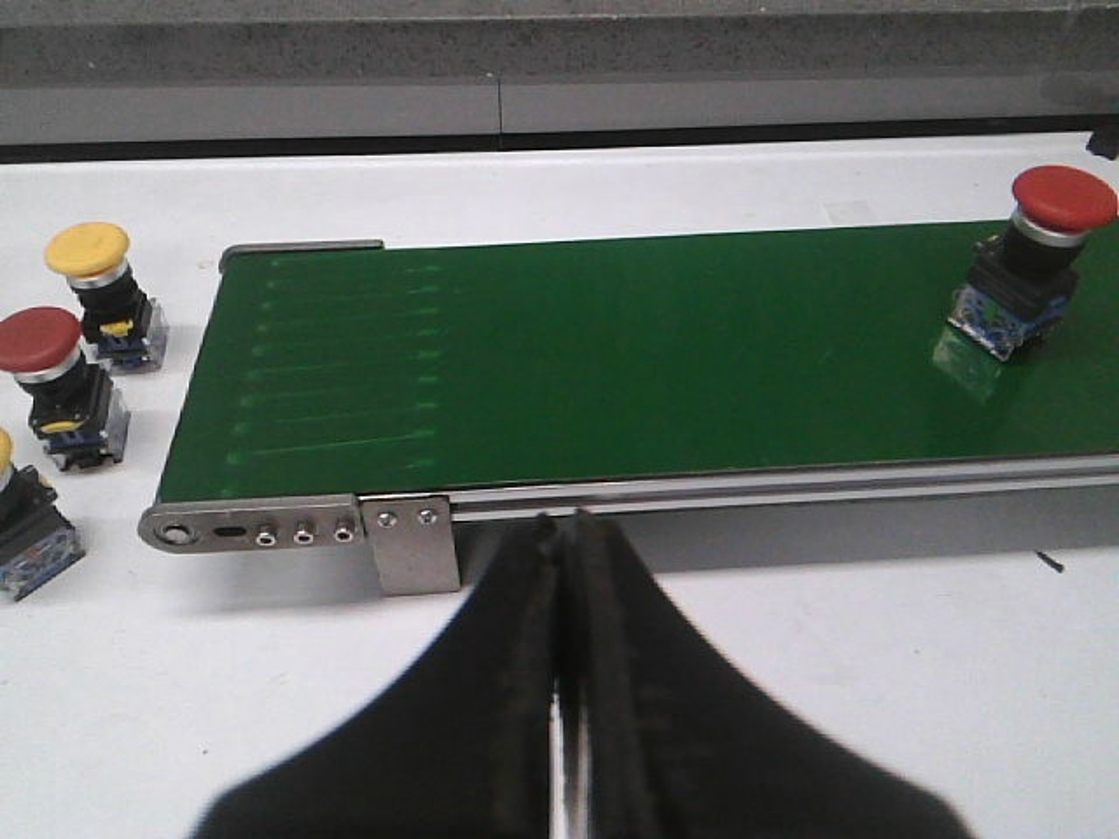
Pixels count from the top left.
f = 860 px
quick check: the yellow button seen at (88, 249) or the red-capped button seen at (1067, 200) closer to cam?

Depth-wise, of the yellow button seen at (88, 249) and the red-capped button seen at (1067, 200), the nearer is the red-capped button.

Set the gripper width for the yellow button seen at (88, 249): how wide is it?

The yellow button seen at (88, 249) has a width of 3.6 centimetres.

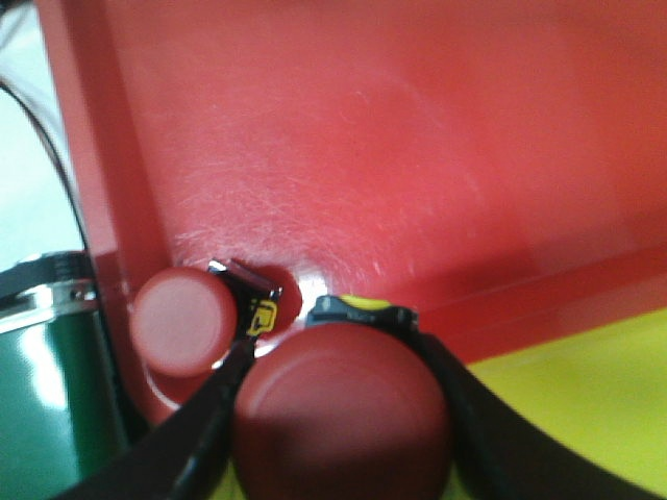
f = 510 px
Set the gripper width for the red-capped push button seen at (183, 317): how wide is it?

The red-capped push button seen at (183, 317) has a width of 3.7 centimetres.

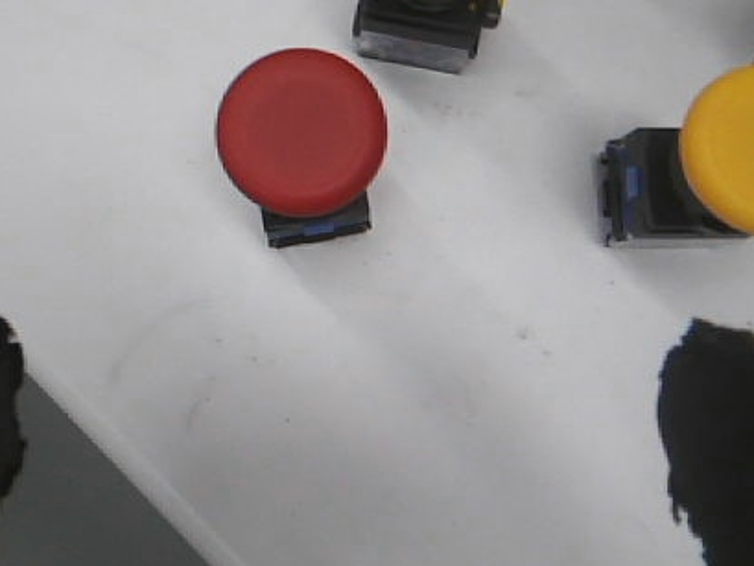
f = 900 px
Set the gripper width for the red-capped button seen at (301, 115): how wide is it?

The red-capped button seen at (301, 115) has a width of 3.7 centimetres.

